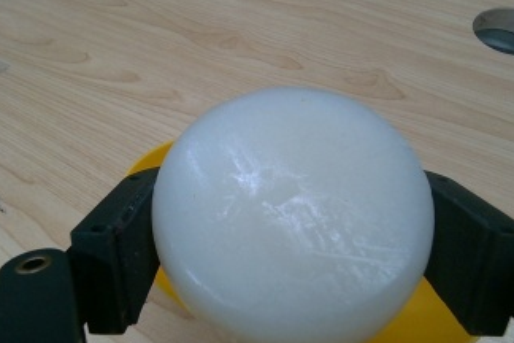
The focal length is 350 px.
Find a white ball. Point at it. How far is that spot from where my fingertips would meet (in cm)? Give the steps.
Where the fingertips would meet: at (281, 204), depth ≈ 11.2 cm
White ball: at (294, 202), depth ≈ 7.4 cm
Ahead = object depth − fingertip depth = 7.4 − 11.2 = -3.8 cm
Right of the fingertips ≈ 0.0 cm
Down from the fingertips ≈ -0.3 cm
Straight-line distance = √(ahead² + right² + down²) = √((-3.8)² + 0.0² + (-0.3)²) = 3.8 cm
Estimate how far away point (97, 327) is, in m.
0.071
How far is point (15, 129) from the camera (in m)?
0.224
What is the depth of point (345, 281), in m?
0.069
